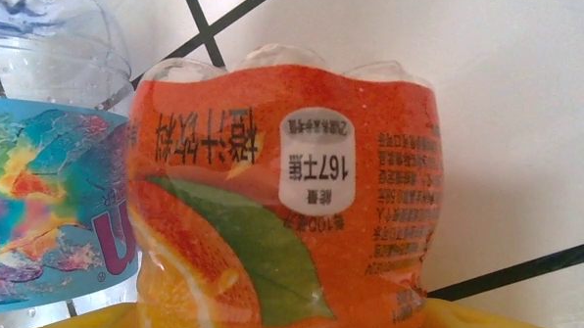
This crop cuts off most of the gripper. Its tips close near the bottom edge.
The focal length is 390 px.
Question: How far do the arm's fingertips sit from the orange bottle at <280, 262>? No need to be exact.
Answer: 4cm.

